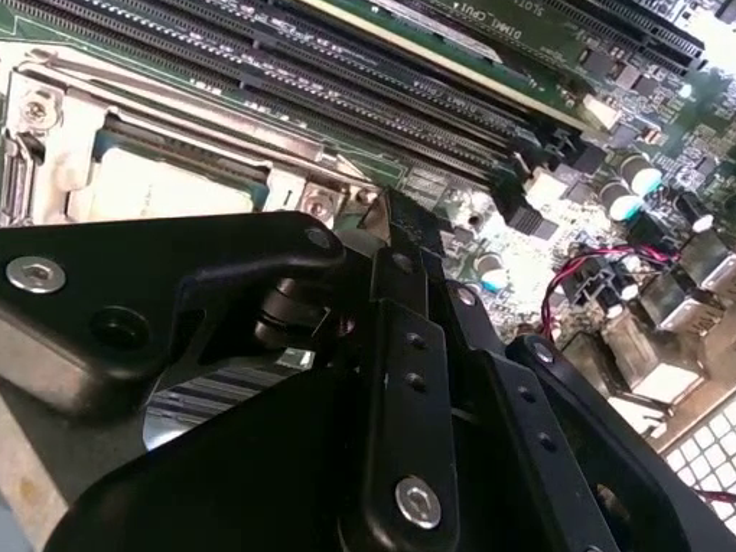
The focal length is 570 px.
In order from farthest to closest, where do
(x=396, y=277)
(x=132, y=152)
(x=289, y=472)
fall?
(x=132, y=152), (x=396, y=277), (x=289, y=472)

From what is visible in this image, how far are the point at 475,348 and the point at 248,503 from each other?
0.178ft

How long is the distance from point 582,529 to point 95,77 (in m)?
0.132

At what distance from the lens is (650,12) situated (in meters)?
0.127

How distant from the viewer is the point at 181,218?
95 millimetres

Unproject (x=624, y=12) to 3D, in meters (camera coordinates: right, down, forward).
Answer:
(0.057, -0.059, 0.123)

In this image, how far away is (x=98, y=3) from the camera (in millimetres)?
119

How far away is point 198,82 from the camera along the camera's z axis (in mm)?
132

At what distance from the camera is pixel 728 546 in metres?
0.081

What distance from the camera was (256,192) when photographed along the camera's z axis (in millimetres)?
147

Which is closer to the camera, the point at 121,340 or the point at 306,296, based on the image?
the point at 121,340

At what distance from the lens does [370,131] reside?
143mm

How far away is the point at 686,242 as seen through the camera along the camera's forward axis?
16.8cm

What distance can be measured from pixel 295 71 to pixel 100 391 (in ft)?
0.297

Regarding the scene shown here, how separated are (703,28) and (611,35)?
0.026 meters

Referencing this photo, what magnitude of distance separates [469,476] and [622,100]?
10.9cm

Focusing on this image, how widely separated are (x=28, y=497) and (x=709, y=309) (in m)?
0.178

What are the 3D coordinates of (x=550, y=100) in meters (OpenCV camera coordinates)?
(0.041, -0.039, 0.124)

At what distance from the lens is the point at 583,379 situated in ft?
0.371

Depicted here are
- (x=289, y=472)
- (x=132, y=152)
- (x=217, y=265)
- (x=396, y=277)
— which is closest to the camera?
(x=289, y=472)

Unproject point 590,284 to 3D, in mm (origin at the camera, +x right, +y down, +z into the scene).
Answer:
(67, 3, 171)

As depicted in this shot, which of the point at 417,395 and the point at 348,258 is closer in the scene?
the point at 417,395

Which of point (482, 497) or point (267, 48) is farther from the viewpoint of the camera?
point (267, 48)
